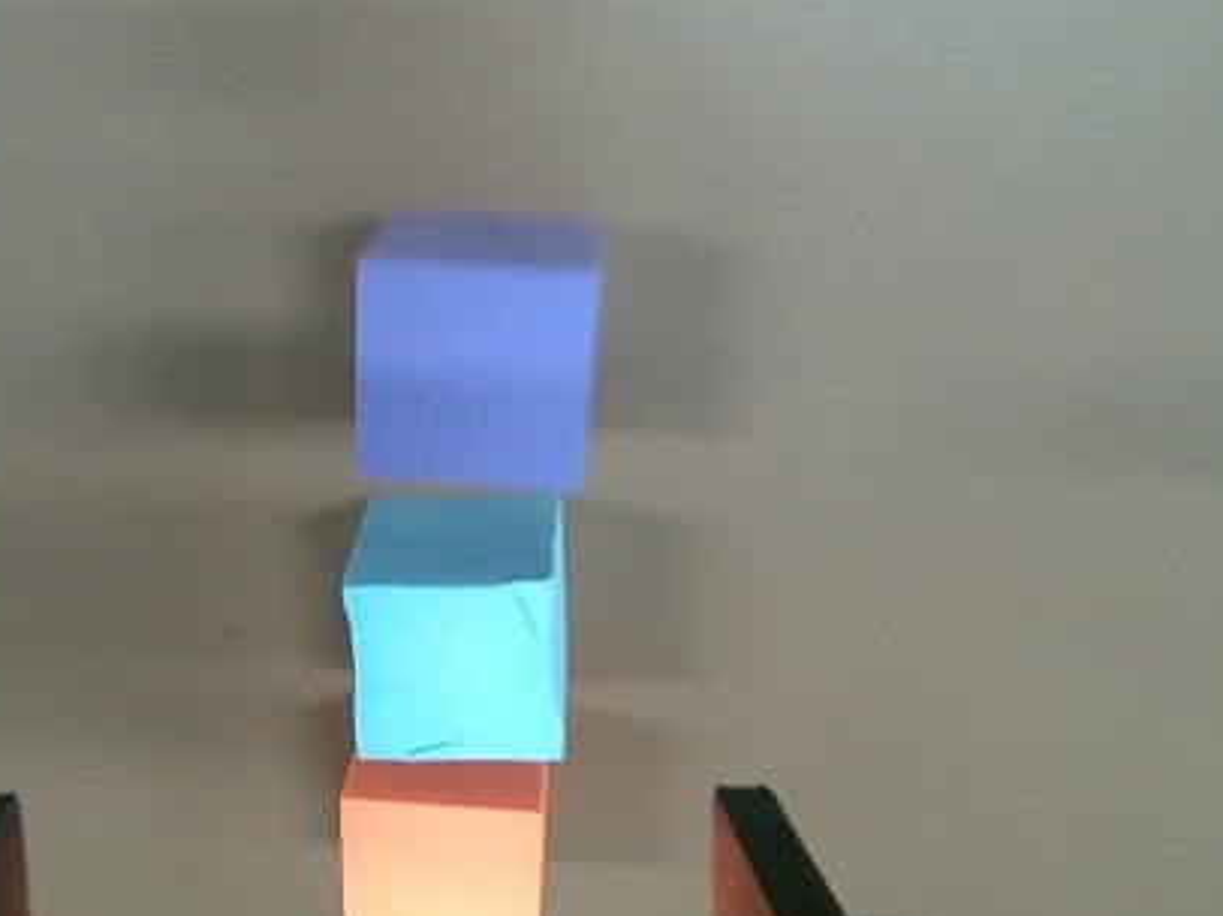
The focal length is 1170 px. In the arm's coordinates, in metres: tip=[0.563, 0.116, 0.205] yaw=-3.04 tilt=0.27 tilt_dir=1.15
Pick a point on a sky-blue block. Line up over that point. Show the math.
Sky-blue block: pixel (456, 577)
Spot straight below the gripper: (481, 409)
Error right in the image ≈ -0.007 m
Error up in the image ≈ -0.054 m
Image right, in the arm's axes = (cos(yaw), sin(yaw)) = (cos(-3.04), sin(-3.04)) = (-0.995, -0.101)
Image up, in the arm's axes = (-sin(yaw), cos(yaw)) = (0.101, -0.995)
Move = error right * image right + error up * image up = -0.007 * (-0.995, -0.101) + (-0.054) * (0.101, -0.995) = (0.002, 0.054) m
Target = tip + move = (0.563, 0.116) + (0.002, 0.054) = (0.565, 0.170) m
Length of the move = sqrt(0.002^2 + 0.054^2) = 0.054 m
Lined up before moving (within 0.02 m)? 0.054 >= 0.02, so no
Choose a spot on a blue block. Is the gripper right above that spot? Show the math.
Blue block: pixel (477, 348)
Spot straight below the gripper: (481, 409)
Error right in the image ≈ -0.001 m
Error up in the image ≈ 0.017 m
Image right, in the arm's axes = (cos(yaw), sin(yaw)) = (cos(-3.04), sin(-3.04)) = (-0.995, -0.101)
Image up, in the arm's axes = (-sin(yaw), cos(yaw)) = (0.101, -0.995)
Move = error right * image right + error up * image up = -0.001 * (-0.995, -0.101) + 0.017 * (0.101, -0.995) = (0.003, -0.017) m
Target = tip + move = (0.563, 0.116) + (0.003, -0.017) = (0.566, 0.099) m
Length of the move = sqrt(0.003^2 + (-0.017)^2) = 0.017 m
Lined up (within 0.02 m)? 0.017 < 0.02, so yes
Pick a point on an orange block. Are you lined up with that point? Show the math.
Orange block: pixel (444, 839)
Spot straight below the gripper: (481, 409)
Error right in the image ≈ -0.012 m
Error up in the image ≈ -0.143 m
Image right, in the arm's axes = (cos(yaw), sin(yaw)) = (cos(-3.04), sin(-3.04)) = (-0.995, -0.101)
Image up, in the arm's axes = (-sin(yaw), cos(yaw)) = (0.101, -0.995)
Move = error right * image right + error up * image up = -0.012 * (-0.995, -0.101) + (-0.143) * (0.101, -0.995) = (-0.003, 0.143) m
Target = tip + move = (0.563, 0.116) + (-0.003, 0.143) = (0.560, 0.259) m
Length of the move = sqrt((-0.003)^2 + 0.143^2) = 0.143 m
Lined up (within 0.02 m)? 0.143 >= 0.02, so no
